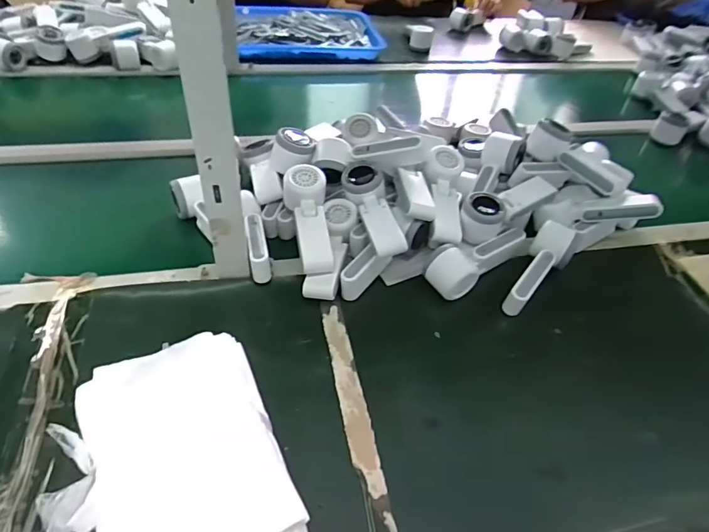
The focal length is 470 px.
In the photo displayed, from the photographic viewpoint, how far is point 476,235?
65.6 cm

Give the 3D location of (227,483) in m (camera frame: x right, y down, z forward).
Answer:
(-0.110, 0.187, 0.408)

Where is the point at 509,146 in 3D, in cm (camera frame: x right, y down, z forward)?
(23.4, -18.0, 71.2)

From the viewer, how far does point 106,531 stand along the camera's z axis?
1.198 ft

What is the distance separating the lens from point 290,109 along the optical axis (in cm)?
118.5

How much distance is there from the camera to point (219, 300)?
58.0 centimetres

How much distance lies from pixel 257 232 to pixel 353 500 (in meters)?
0.34

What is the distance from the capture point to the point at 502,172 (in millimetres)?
733

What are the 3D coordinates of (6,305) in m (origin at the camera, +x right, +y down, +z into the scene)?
(-0.413, 0.047, 0.562)

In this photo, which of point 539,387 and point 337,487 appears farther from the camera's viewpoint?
point 539,387

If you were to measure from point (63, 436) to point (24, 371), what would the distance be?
16.5 centimetres

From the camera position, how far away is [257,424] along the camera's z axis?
44.5 centimetres

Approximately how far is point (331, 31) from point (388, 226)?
0.85 metres

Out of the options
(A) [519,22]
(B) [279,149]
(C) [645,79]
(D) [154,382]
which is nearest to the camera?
(D) [154,382]

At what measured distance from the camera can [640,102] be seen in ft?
3.84

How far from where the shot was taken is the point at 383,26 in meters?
1.38

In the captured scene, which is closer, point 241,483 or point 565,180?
point 241,483

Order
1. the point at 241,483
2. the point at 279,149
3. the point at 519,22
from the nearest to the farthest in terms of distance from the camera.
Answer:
the point at 241,483 < the point at 279,149 < the point at 519,22

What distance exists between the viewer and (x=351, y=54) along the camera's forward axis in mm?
1187

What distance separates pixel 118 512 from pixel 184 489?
50mm

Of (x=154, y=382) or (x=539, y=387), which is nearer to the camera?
(x=154, y=382)

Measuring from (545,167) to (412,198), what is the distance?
0.25 m

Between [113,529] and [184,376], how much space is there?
137 millimetres
